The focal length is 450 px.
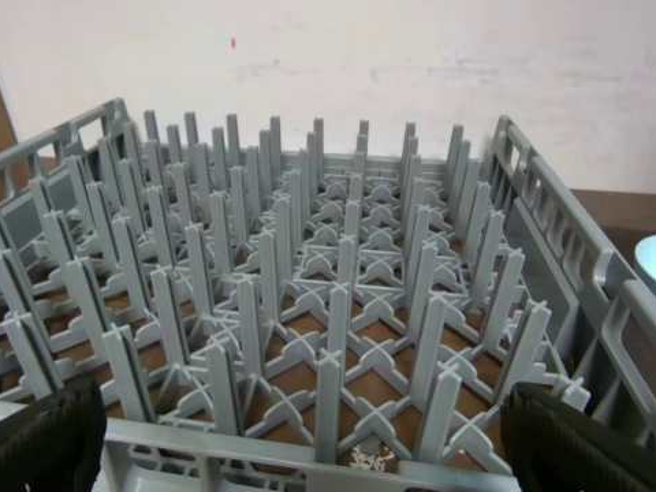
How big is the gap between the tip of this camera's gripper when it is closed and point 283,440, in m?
0.179

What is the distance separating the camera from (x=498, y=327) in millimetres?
314

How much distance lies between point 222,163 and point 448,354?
0.340 m

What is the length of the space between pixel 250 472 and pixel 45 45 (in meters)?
0.628

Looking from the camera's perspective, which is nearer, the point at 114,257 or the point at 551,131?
the point at 114,257

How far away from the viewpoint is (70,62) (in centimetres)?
57.1

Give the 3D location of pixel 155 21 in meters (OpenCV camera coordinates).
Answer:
(-0.215, -0.279, 0.537)

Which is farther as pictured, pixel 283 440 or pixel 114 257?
pixel 114 257

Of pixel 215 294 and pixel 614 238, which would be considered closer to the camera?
pixel 215 294

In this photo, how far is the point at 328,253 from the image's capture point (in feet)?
1.329

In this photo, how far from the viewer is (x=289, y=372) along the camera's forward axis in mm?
302

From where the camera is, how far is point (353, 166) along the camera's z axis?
0.591 meters

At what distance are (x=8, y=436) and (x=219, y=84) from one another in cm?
56.5

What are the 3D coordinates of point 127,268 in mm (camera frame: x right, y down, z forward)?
(-156, 18, 337)

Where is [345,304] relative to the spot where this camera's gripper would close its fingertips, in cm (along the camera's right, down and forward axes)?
(1.5, 0.0, 16.5)

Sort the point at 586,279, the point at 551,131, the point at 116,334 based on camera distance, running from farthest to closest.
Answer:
the point at 551,131
the point at 586,279
the point at 116,334

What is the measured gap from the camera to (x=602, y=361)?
0.868 ft

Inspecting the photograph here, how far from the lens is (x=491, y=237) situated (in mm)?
345

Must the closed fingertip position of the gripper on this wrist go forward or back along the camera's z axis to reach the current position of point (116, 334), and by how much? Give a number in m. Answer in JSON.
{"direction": "forward", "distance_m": 0.115}

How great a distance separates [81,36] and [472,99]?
19.77 inches

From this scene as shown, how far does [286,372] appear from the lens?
302 millimetres

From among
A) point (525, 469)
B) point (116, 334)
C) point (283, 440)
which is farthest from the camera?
point (283, 440)

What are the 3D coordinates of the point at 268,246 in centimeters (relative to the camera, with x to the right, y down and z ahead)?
(-4.1, 0.0, 30.4)

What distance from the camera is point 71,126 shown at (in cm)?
47.2

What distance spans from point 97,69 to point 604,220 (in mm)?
658

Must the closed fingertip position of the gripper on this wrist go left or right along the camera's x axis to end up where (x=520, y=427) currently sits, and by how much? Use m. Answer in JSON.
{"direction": "right", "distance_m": 0.044}

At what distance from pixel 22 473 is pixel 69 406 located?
0.014 metres
